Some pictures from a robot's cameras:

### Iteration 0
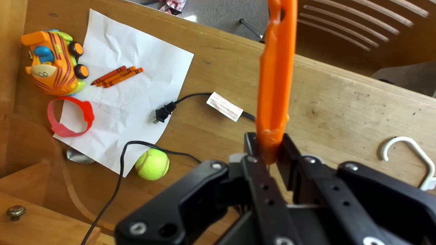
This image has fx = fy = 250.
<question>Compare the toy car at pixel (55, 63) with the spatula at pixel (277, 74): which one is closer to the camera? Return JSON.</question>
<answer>{"result": "spatula"}</answer>
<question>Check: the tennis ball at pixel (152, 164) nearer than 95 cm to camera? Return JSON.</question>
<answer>{"result": true}</answer>
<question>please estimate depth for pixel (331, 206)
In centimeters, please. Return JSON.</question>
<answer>{"result_cm": 8.7}</answer>

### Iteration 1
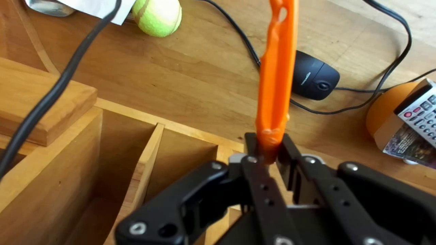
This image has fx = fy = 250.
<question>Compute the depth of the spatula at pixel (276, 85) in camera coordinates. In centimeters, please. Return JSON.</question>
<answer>{"result_cm": 13.4}</answer>
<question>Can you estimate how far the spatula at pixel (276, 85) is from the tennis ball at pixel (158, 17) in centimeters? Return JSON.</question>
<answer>{"result_cm": 23.8}</answer>
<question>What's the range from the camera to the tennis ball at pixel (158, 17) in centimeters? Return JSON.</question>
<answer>{"result_cm": 31.4}</answer>
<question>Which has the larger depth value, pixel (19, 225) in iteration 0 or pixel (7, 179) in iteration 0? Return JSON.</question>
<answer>{"result": "pixel (7, 179) in iteration 0"}</answer>

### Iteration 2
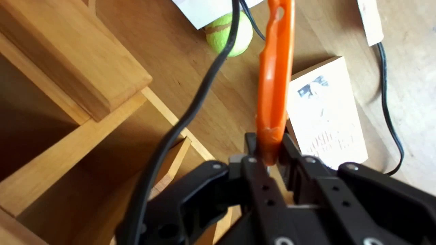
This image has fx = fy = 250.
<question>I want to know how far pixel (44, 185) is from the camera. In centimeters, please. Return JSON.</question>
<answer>{"result_cm": 13.8}</answer>
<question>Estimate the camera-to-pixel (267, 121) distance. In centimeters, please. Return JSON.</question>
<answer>{"result_cm": 14.5}</answer>
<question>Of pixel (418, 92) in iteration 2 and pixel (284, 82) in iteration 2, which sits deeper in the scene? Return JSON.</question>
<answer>{"result": "pixel (418, 92) in iteration 2"}</answer>

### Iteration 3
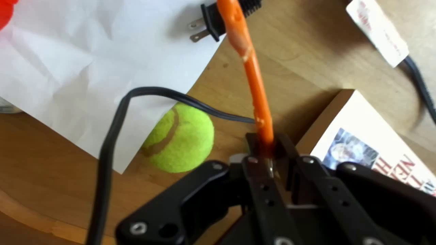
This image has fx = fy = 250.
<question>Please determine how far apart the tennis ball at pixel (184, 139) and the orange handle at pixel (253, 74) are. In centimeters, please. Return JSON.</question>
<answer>{"result_cm": 7.8}</answer>
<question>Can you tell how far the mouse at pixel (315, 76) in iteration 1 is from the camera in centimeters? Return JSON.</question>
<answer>{"result_cm": 37.4}</answer>

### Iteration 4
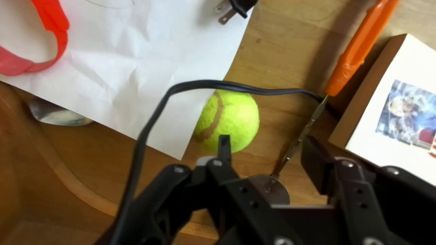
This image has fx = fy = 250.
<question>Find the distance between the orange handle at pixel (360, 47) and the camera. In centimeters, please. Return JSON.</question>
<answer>{"result_cm": 20.6}</answer>
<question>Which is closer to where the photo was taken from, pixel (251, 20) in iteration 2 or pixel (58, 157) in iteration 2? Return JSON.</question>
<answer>{"result": "pixel (58, 157) in iteration 2"}</answer>
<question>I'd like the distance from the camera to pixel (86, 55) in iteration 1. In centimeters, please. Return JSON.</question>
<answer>{"result_cm": 40.8}</answer>
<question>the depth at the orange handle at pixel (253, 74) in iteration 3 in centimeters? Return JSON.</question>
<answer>{"result_cm": 13.6}</answer>
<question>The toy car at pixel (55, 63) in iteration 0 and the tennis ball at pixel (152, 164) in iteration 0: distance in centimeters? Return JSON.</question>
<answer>{"result_cm": 24.8}</answer>
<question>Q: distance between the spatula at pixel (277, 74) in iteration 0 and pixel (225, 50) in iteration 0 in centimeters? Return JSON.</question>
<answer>{"result_cm": 34.6}</answer>
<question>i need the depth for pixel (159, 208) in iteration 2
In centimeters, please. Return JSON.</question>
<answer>{"result_cm": 9.2}</answer>
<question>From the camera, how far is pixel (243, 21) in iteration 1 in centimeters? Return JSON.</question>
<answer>{"result_cm": 36.7}</answer>
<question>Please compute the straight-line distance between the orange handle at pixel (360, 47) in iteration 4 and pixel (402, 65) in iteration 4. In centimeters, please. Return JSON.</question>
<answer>{"result_cm": 3.6}</answer>
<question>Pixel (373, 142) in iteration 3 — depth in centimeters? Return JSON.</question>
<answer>{"result_cm": 23.6}</answer>
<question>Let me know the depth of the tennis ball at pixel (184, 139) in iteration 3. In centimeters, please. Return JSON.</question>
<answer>{"result_cm": 18.7}</answer>
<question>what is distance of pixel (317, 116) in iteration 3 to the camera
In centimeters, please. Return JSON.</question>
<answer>{"result_cm": 24.9}</answer>
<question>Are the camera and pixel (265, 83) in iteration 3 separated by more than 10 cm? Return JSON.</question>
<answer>{"result": true}</answer>
